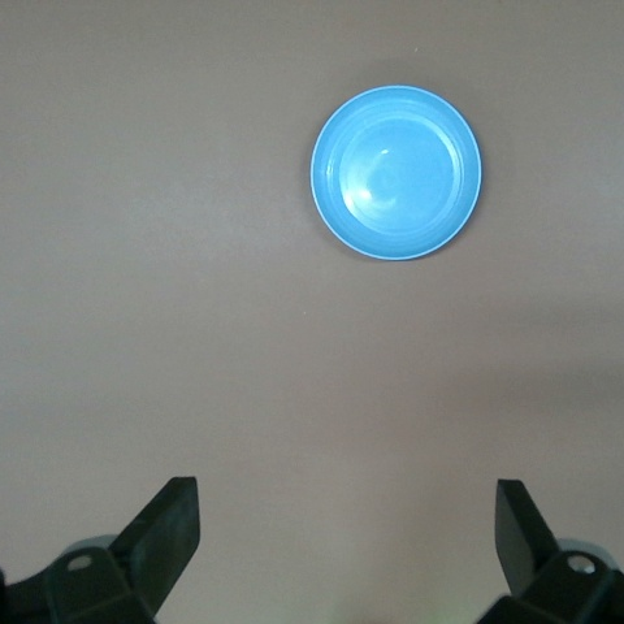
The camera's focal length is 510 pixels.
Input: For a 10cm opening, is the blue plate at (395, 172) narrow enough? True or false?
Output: False
